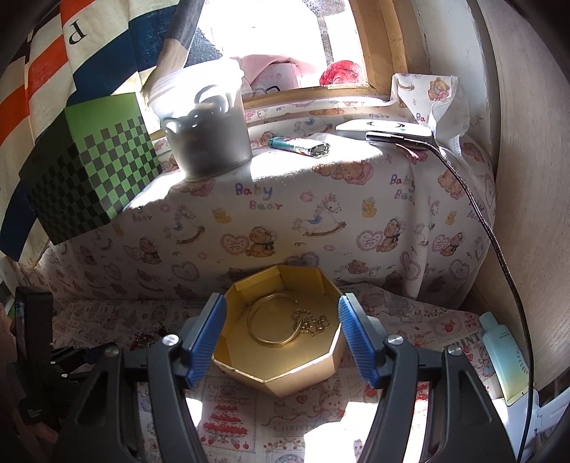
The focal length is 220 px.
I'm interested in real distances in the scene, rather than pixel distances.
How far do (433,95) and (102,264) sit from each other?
18.73 inches

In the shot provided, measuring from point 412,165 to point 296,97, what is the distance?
0.615 ft

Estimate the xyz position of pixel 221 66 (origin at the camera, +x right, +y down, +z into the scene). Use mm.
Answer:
(-52, -143, 133)

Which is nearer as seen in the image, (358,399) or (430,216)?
(358,399)

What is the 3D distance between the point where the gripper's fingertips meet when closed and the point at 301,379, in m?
0.065

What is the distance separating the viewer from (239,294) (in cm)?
22.3

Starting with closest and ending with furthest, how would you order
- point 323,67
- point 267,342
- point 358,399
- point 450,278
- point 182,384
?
point 182,384
point 358,399
point 267,342
point 450,278
point 323,67

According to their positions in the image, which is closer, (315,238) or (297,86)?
(315,238)

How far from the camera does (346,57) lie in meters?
0.305

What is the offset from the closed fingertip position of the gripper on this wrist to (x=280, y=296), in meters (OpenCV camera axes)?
(-0.004, 0.026, 0.104)

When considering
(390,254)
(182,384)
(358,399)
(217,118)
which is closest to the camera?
(182,384)

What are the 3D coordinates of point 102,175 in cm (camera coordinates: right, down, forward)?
(-18.0, -6.5, 15.3)

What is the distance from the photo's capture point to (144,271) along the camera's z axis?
23.4 centimetres

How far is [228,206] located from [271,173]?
0.153 ft

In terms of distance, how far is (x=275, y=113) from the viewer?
0.233 m

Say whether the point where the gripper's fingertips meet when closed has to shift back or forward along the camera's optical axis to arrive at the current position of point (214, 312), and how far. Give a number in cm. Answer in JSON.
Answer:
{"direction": "back", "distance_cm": 3.3}

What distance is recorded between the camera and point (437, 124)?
0.502ft

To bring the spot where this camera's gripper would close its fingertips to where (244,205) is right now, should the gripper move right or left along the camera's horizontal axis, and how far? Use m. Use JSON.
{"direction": "left", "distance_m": 0.034}

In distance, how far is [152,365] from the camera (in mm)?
57

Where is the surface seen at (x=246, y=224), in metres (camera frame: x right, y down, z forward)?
(-0.033, -0.014, 0.196)

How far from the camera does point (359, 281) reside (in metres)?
0.237

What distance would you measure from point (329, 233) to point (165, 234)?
163 millimetres

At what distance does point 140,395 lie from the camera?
5.84 inches

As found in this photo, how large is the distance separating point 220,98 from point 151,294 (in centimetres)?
26.5

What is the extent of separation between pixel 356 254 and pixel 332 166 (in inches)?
3.72

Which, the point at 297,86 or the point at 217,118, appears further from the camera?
the point at 297,86

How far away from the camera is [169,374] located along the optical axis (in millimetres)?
54
